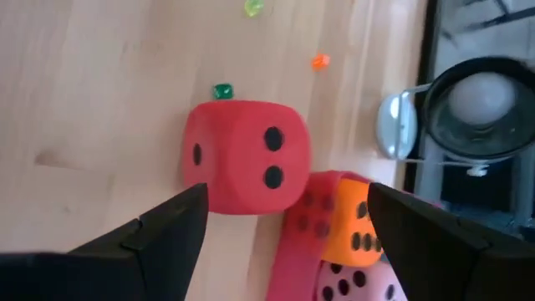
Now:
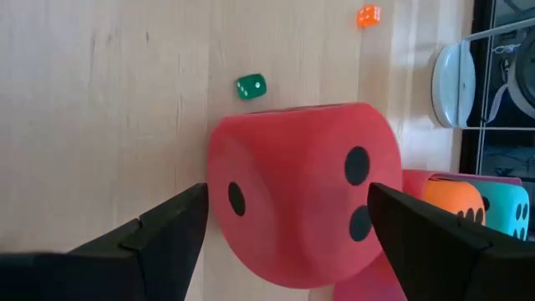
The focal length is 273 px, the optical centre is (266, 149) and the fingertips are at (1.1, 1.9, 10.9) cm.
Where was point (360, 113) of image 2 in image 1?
[279, 108]
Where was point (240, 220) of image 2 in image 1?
[196, 167]
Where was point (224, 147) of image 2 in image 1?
[196, 121]
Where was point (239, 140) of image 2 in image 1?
[204, 114]
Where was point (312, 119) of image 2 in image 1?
[247, 105]
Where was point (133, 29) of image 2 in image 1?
[150, 43]
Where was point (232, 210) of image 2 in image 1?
[193, 161]
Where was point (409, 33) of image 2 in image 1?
[356, 80]
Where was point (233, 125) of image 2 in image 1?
[203, 107]
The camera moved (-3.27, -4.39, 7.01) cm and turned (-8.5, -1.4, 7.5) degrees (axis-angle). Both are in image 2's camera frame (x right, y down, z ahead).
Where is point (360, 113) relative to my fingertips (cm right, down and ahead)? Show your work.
In image 1: (279, 108)
Lens distortion: small
With the camera's turn undone = (279, 108) rotated by (8.5, 1.4, -7.5) degrees = (278, 63)
Disparity in x = 278 - 360 = -82 px
Pixels from centre = 278 - 266 = 12 px
Depth = (focal length * move right - pixels from centre * move ahead) / disparity = (273 * (-3.27) - 12 * 7.01) / (-82) = (-892.71 - 84.12) / (-82) = -976.83 / (-82) = 11.9 cm
Right of the camera = (x - centre x) * depth / focal length = (360 - 266) * 11.9 / 273 = 4.1 cm
Down from the camera = (y - centre y) * depth / focal length = (113 - 149) * 11.9 / 273 = -1.6 cm
From the fingertips = (right, down, depth) - fingertips = (4.1, -1.6, 11.9) - (1.1, 1.9, 10.9) = (3.0, -3.5, 1.0) cm
Between the fingers? no
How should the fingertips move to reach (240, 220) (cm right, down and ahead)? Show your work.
In image 1: (196, 167)
Lens distortion: small
With the camera's turn undone = (196, 167) rotated by (8.5, 1.4, -7.5) degrees = (203, 135)
Disparity in y = 135 - 220 = -85 px
Pixels from centre = 135 - 149 = -14 px
Depth = (focal length * move down - pixels from centre * move ahead) / disparity = (273 * (-4.39) - (-14) * 7.01) / (-85) = (-1198.47 - (-98.14)) / (-85) = -1100.33 / (-85) = 12.9 cm
Right of the camera = (x - centre x) * depth / focal length = (240 - 266) * 12.9 / 273 = -1.2 cm
Down from the camera = (y - centre y) * depth / focal length = (220 - 149) * 12.9 / 273 = 3.4 cm
From the fingertips = (right, down, depth) - fingertips = (-1.2, 3.4, 12.9) - (1.1, 1.9, 10.9) = (-2.3, 1.5, 2.0) cm
Between the fingers? no
